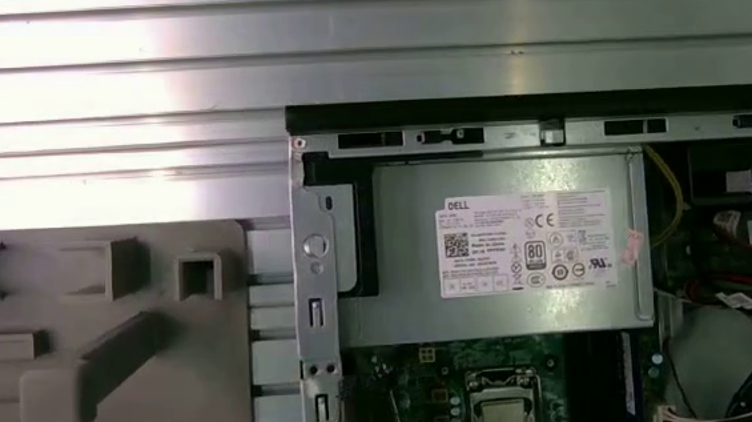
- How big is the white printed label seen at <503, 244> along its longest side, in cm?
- My estimate is 7.7cm.
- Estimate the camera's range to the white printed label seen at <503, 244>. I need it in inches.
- Roughly 8.9in from the viewpoint.
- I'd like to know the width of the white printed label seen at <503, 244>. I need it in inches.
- My estimate is 1.6in.
